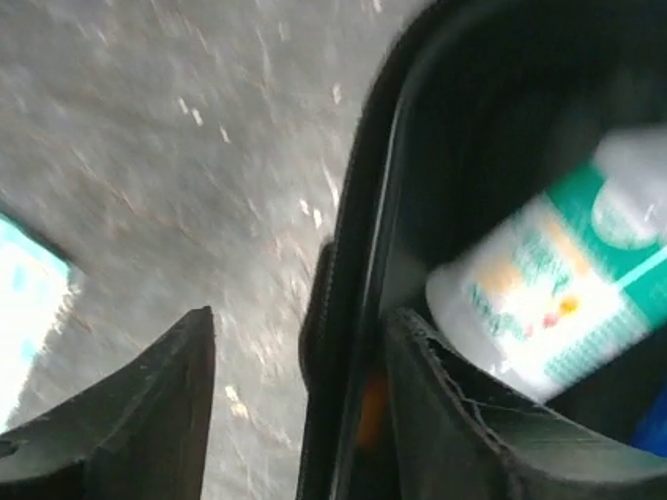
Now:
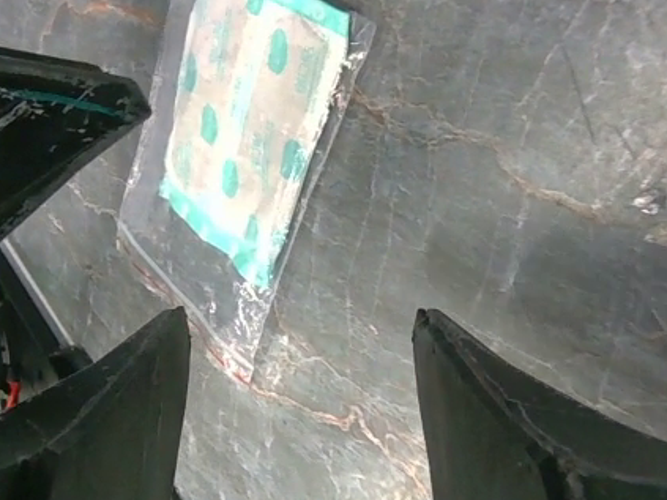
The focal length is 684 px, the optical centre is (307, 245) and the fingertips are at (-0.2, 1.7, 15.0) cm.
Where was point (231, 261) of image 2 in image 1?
out of view
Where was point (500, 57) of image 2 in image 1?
[159, 305]
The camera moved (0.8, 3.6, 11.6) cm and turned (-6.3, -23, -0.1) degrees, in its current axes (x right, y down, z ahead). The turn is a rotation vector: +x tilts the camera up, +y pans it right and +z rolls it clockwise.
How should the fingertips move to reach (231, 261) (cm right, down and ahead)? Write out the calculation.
In image 1: out of view, so can't triangulate
Depth ≈ 23.2 cm
Right of the camera = (x - centre x) × depth / focal length = (231 - 307) × 23.2 / 684 = -2.6 cm
Down from the camera = (y - centre y) × depth / focal length = (261 - 245) × 23.2 / 684 = 0.5 cm
Offset = (right, down, depth) - fingertips = (-2.6, 0.5, 23.2) - (-0.2, 1.7, 15.0) = (-2.4, -1.2, 8.2) cm
Would the fingertips close on that exact spot? no
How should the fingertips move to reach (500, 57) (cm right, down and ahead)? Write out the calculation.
In image 1: (159, 305)
Lens distortion: small
Without the rotation = (159, 305) rotated by (6.3, 23, 0.1) degrees = (438, 228)
Disparity in y = 228 - 57 = 171 px
Pixels from centre = 228 - 245 = -17 px
Depth = (focal length × move down - pixels from centre × move ahead) / disparity = (684 × 3.6 - (-17) × 11.6) / 171 = (2462.4 - (-197.2)) / 171 = 2659.6 / 171 = 15.6 cm
Right of the camera = (x - centre x) × depth / focal length = (500 - 307) × 15.6 / 684 = 4.4 cm
Down from the camera = (y - centre y) × depth / focal length = (57 - 245) × 15.6 / 684 = -4.3 cm
Offset = (right, down, depth) - fingertips = (4.4, -4.3, 15.6) - (-0.2, 1.7, 15.0) = (4.6, -6.0, 0.6) cm
Would the fingertips close on that exact spot? no
